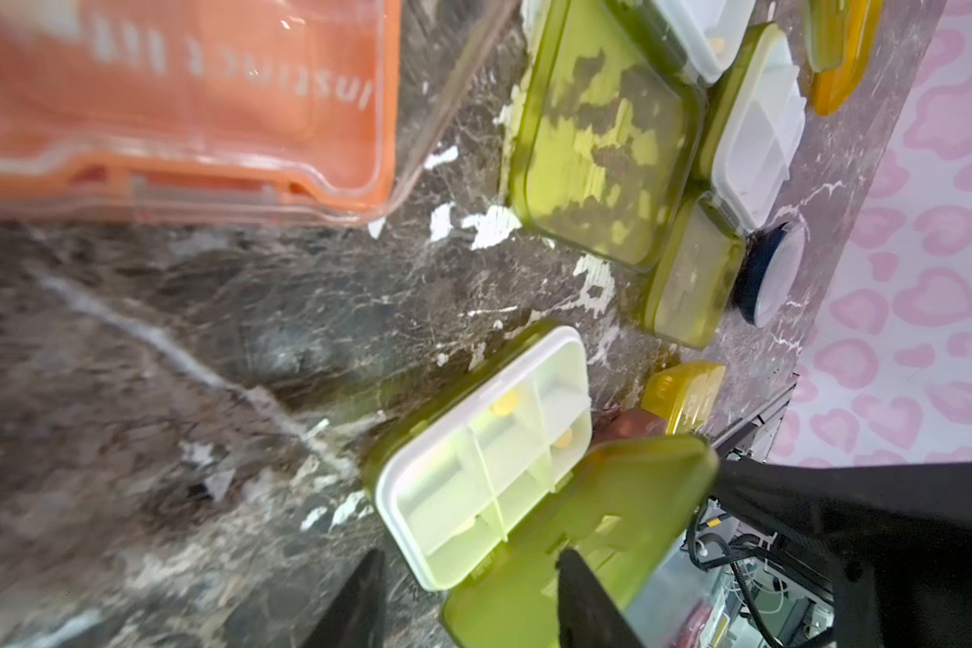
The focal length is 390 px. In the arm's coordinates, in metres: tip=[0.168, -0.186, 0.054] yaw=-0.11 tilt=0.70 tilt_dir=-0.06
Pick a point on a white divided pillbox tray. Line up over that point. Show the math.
White divided pillbox tray: at (467, 478)
Spot straight below the gripper: (408, 497)
Offset right in the picture ~ 0.021 m
Offset up in the picture ~ -0.004 m
Picture right, in the arm's axes = (cos(yaw), sin(yaw)) = (cos(-0.11), sin(-0.11)) = (0.994, -0.110)
Picture up, in the arm's axes = (-sin(yaw), cos(yaw)) = (0.110, 0.994)
Move = offset right * picture right + offset up * picture up = 0.021 * (0.994, -0.110) + (-0.004) * (0.110, 0.994) = (0.020, -0.006) m
Target = tip + move = (0.168, -0.186) + (0.020, -0.006) = (0.188, -0.192) m
Length of the move = sqrt(0.020**2 + (-0.006)**2) = 0.021 m
Already lined up (within 0.02 m)? 0.021 >= 0.02, so no
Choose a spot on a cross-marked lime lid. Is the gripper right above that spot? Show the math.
Cross-marked lime lid: at (610, 124)
Spot straight below the gripper: (408, 497)
Offset right in the picture ~ 0.102 m
Offset up in the picture ~ 0.095 m
Picture right, in the arm's axes = (cos(yaw), sin(yaw)) = (cos(-0.11), sin(-0.11)) = (0.994, -0.110)
Picture up, in the arm's axes = (-sin(yaw), cos(yaw)) = (0.110, 0.994)
Move = offset right * picture right + offset up * picture up = 0.102 * (0.994, -0.110) + 0.095 * (0.110, 0.994) = (0.112, 0.083) m
Target = tip + move = (0.168, -0.186) + (0.112, 0.083) = (0.280, -0.103) m
Length of the move = sqrt(0.112**2 + 0.083**2) = 0.139 m
Lined up (within 0.02 m)? 0.139 >= 0.02, so no
